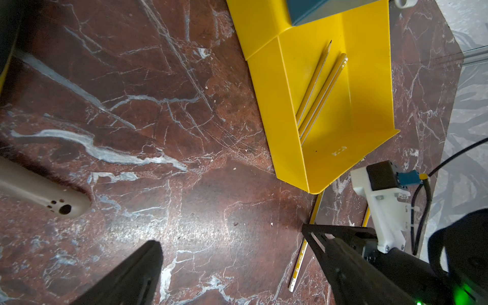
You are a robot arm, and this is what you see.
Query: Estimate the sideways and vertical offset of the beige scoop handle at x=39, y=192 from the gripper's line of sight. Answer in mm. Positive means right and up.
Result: [-149, +6]
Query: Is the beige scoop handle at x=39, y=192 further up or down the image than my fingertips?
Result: up
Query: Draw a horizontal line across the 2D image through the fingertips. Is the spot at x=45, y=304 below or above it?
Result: below
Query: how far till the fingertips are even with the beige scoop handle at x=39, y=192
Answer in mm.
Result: 37
